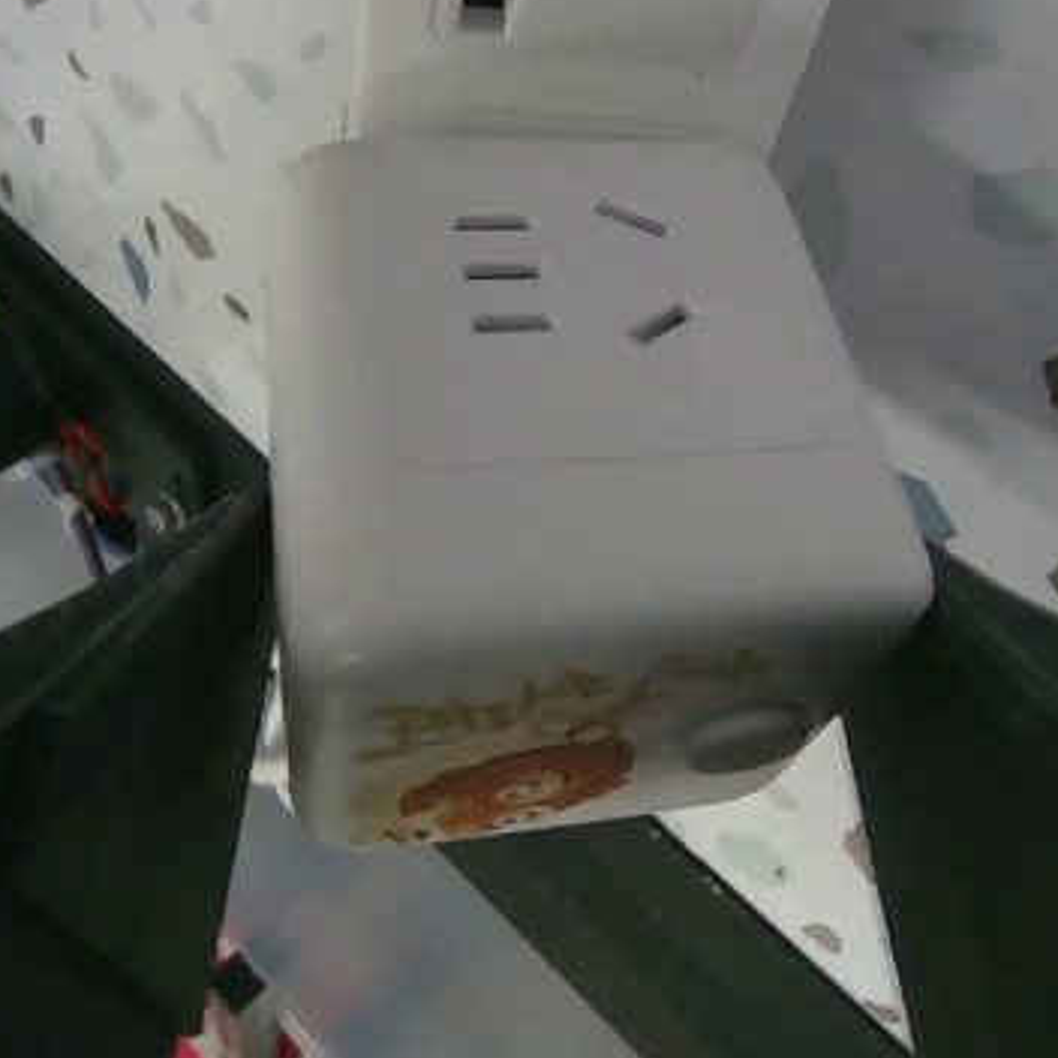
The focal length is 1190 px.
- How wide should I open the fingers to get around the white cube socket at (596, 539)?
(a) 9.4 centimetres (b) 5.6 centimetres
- (b)
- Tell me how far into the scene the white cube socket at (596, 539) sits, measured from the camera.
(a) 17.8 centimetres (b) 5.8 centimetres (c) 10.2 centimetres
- (c)
